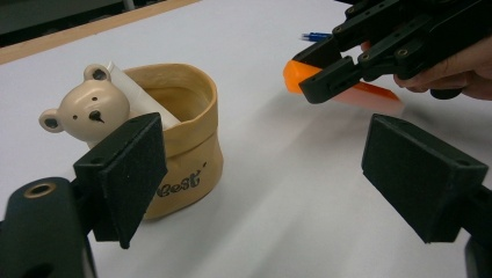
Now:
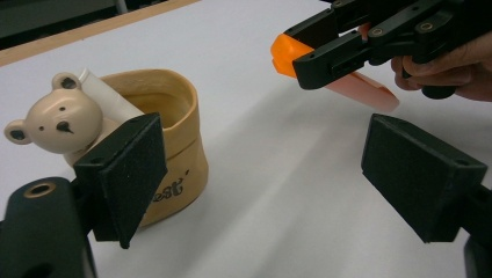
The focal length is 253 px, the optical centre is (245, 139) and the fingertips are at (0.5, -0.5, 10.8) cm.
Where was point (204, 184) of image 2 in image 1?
[219, 177]
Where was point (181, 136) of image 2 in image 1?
[202, 128]
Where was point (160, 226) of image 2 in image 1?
[175, 217]
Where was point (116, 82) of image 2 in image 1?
[137, 76]
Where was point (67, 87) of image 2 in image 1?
[98, 78]
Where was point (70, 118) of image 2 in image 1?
[101, 108]
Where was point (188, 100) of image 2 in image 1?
[207, 94]
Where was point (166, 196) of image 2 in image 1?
[184, 187]
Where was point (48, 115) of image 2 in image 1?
[80, 104]
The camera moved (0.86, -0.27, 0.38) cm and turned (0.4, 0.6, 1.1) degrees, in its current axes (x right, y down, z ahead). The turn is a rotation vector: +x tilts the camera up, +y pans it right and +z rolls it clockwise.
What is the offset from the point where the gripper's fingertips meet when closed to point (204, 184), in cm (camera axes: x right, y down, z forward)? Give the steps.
Match in image 1: (219, 177)
Lens distortion: small
Without the rotation = (219, 177) rotated by (-0.4, -0.6, -1.1) degrees = (217, 179)
Shift in x = 217 − 204 = 13 px
Pixels from centre = 217 − 245 = -28 px
Depth = (focal length × move right − pixels from centre × move ahead) ÷ shift = (253 × 0.86 − (-28) × 0.38) ÷ 13 = (217.58 − (-10.64)) ÷ 13 = 228.22 ÷ 13 = 17.6 cm
Right of the camera = (x − centre x) × depth ÷ focal length = (204 − 245) × 17.6 ÷ 253 = -2.9 cm
Down from the camera = (y − centre y) × depth ÷ focal length = (184 − 139) × 17.6 ÷ 253 = 3.1 cm
From the fingertips = (right, down, depth) − fingertips = (-2.9, 3.1, 17.6) − (0.5, -0.5, 10.8) = (-3.4, 3.6, 6.8) cm
Between the fingers? no
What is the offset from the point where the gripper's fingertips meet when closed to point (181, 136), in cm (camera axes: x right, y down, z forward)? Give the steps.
Match in image 1: (202, 128)
Lens distortion: small
Without the rotation = (202, 128) rotated by (-0.4, -0.6, -1.1) degrees = (199, 131)
Shift in x = 199 − 181 = 18 px
Pixels from centre = 199 − 245 = -46 px
Depth = (focal length × move right − pixels from centre × move ahead) ÷ shift = (253 × 0.86 − (-46) × 0.38) ÷ 18 = (217.58 − (-17.48)) ÷ 18 = 235.06 ÷ 18 = 13.1 cm
Right of the camera = (x − centre x) × depth ÷ focal length = (181 − 245) × 13.1 ÷ 253 = -3.3 cm
Down from the camera = (y − centre y) × depth ÷ focal length = (136 − 139) × 13.1 ÷ 253 = -0.2 cm
From the fingertips = (right, down, depth) − fingertips = (-3.3, -0.2, 13.1) − (0.5, -0.5, 10.8) = (-3.8, 0.3, 2.3) cm
Between the fingers? no
